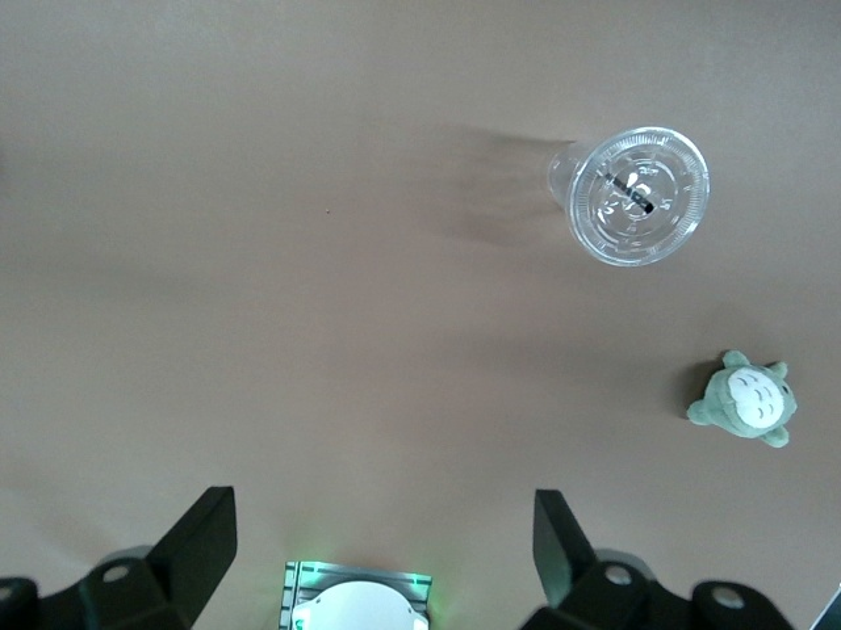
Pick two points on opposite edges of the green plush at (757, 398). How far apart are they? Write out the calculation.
Real size ~ 9.0 cm
Edges: (709, 384), (795, 409)
Size in the image = sqrt((795 - 709)**2 + (409 - 384)**2) = 90 px
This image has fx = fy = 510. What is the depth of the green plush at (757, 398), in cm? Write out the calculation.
Distance = focal length * real size / size in the image = 510 * 9.0 / 90 = 51.0 cm
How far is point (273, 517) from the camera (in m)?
0.640
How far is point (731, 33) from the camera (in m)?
0.446
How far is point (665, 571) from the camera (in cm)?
69.4
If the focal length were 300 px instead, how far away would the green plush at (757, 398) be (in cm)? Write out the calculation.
Distance = focal length * real size / size in the image = 300 * 9.0 / 90 = 30.0 cm
